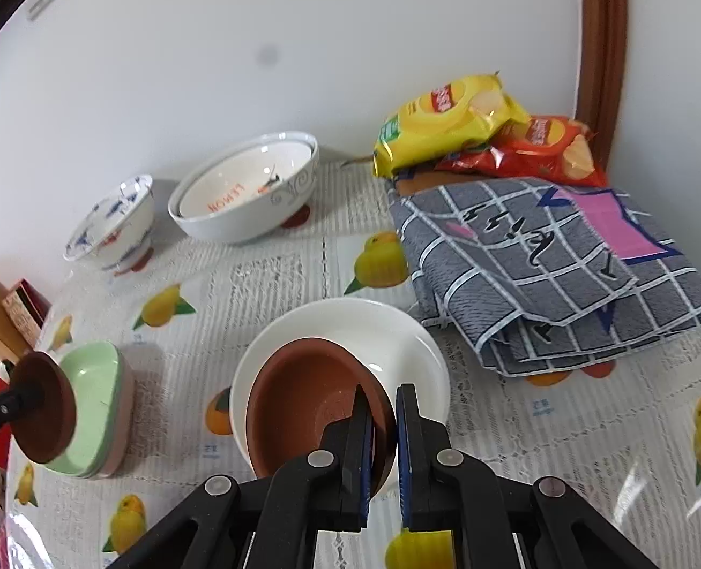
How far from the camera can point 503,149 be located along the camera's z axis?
0.316m

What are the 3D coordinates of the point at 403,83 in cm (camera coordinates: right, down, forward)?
(6.7, -28.5, 40.0)

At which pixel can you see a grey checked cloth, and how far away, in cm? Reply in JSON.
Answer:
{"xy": [550, 272], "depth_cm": 22.3}

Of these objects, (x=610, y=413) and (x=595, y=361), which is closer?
(x=610, y=413)

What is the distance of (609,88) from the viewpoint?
32.2 cm

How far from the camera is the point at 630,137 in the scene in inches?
13.08

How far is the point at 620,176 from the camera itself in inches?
15.11

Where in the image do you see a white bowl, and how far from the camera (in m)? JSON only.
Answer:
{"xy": [411, 341], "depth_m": 0.184}

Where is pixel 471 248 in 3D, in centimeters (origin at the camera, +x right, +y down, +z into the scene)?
(8.6, -2.7, 22.5)

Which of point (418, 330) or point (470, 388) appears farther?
point (470, 388)

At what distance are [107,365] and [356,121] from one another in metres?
0.440

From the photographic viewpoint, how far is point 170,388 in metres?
0.257

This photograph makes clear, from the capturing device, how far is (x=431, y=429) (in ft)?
0.284

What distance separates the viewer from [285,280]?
31.2 cm

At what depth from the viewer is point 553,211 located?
0.247 m

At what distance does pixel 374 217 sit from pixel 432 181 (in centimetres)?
8.4

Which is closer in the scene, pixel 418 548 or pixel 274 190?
pixel 418 548

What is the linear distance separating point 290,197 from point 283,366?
0.793 feet

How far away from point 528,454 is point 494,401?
0.145ft
